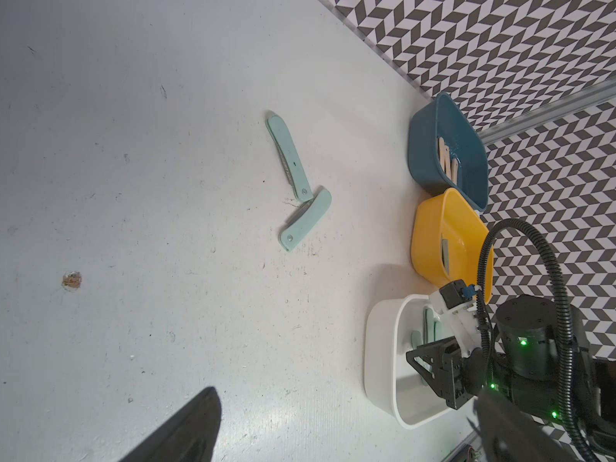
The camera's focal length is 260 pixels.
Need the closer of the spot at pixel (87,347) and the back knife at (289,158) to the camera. Looks like the spot at pixel (87,347).
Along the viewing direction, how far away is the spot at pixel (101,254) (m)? About 0.221 meters from the camera.
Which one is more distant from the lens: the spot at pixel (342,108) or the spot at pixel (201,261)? The spot at pixel (342,108) is further away.
